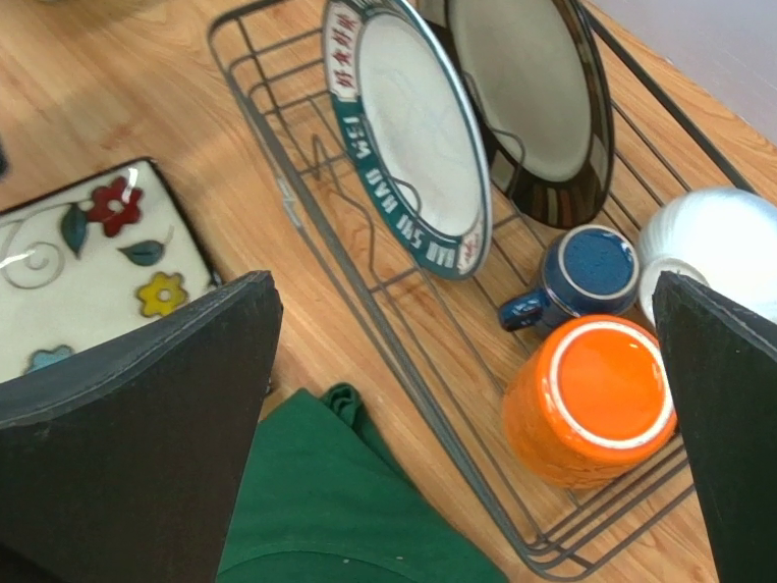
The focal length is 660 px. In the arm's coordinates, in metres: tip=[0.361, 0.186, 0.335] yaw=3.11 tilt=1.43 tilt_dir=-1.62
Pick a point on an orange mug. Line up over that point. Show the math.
Orange mug: at (589, 418)
Spot straight below the gripper: (399, 491)
Offset right in the picture ≈ 0.093 m
Offset up in the picture ≈ 0.026 m
Picture right, in the arm's axes = (cos(yaw), sin(yaw)) = (cos(3.11), sin(3.11)) = (-1.000, 0.032)
Picture up, in the arm's axes = (-sin(yaw), cos(yaw)) = (-0.032, -1.000)
Move = offset right × picture right + offset up × picture up = 0.093 × (-1.000, 0.032) + 0.026 × (-0.032, -1.000) = (-0.094, -0.023) m
Goal = tip + move = (0.361, 0.186) + (-0.094, -0.023) = (0.267, 0.163) m
Length of the move = √((-0.094)² + (-0.023)²) = 0.097 m
Lined up before the move (within 0.02 m)? 0.097 ≥ 0.02, so no
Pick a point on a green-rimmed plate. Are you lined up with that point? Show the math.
Green-rimmed plate: at (412, 141)
Spot straight below the gripper: (399, 491)
Offset right in the picture ≈ -0.008 m
Offset up in the picture ≈ 0.207 m
Picture right, in the arm's axes = (cos(yaw), sin(yaw)) = (cos(3.11), sin(3.11)) = (-1.000, 0.032)
Picture up, in the arm's axes = (-sin(yaw), cos(yaw)) = (-0.032, -1.000)
Move = offset right × picture right + offset up × picture up = -0.008 × (-1.000, 0.032) + 0.207 × (-0.032, -1.000) = (0.001, -0.207) m
Goal = tip + move = (0.361, 0.186) + (0.001, -0.207) = (0.362, -0.021) m
Length of the move = √(0.001² + (-0.207)²) = 0.207 m
Lined up (within 0.02 m)? 0.207 ≥ 0.02, so no
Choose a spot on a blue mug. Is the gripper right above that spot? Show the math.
Blue mug: at (585, 285)
Spot straight below the gripper: (399, 491)
Offset right in the picture ≈ 0.099 m
Offset up in the picture ≈ 0.104 m
Picture right, in the arm's axes = (cos(yaw), sin(yaw)) = (cos(3.11), sin(3.11)) = (-1.000, 0.032)
Picture up, in the arm's axes = (-sin(yaw), cos(yaw)) = (-0.032, -1.000)
Move = offset right × picture right + offset up × picture up = 0.099 × (-1.000, 0.032) + 0.104 × (-0.032, -1.000) = (-0.102, -0.101) m
Goal = tip + move = (0.361, 0.186) + (-0.102, -0.101) = (0.259, 0.085) m
Length of the move = √((-0.102)² + (-0.101)²) = 0.144 m
Lined up (within 0.02 m)? 0.144 ≥ 0.02, so no
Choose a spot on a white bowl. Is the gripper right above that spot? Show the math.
White bowl: at (720, 237)
Spot straight below the gripper: (399, 491)
Offset right in the picture ≈ 0.178 m
Offset up in the picture ≈ 0.131 m
Picture right, in the arm's axes = (cos(yaw), sin(yaw)) = (cos(3.11), sin(3.11)) = (-1.000, 0.032)
Picture up, in the arm's axes = (-sin(yaw), cos(yaw)) = (-0.032, -1.000)
Move = offset right × picture right + offset up × picture up = 0.178 × (-1.000, 0.032) + 0.131 × (-0.032, -1.000) = (-0.182, -0.125) m
Goal = tip + move = (0.361, 0.186) + (-0.182, -0.125) = (0.179, 0.061) m
Length of the move = √((-0.182)² + (-0.125)²) = 0.221 m
Lined up (within 0.02 m)? 0.221 ≥ 0.02, so no
